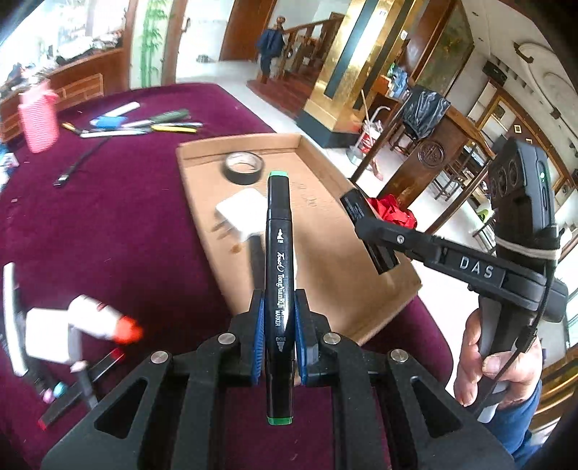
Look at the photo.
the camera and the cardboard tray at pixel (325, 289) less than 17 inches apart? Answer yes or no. yes
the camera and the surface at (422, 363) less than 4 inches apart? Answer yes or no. no
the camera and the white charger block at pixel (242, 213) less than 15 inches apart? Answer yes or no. yes
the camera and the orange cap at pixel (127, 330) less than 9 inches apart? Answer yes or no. yes
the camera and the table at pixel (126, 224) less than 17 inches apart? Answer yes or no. yes
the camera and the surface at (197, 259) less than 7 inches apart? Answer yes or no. no
